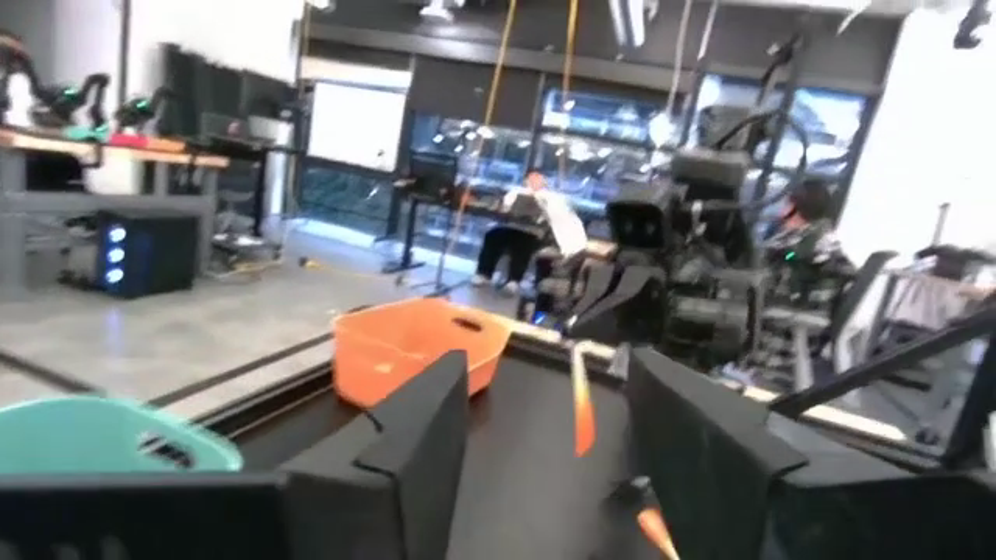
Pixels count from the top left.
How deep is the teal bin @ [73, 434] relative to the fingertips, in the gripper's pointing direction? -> roughly 152 millimetres
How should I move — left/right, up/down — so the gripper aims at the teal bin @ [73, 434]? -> left: 267 millimetres; down: 130 millimetres
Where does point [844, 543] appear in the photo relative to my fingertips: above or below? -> below
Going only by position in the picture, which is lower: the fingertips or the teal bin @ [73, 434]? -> the teal bin @ [73, 434]
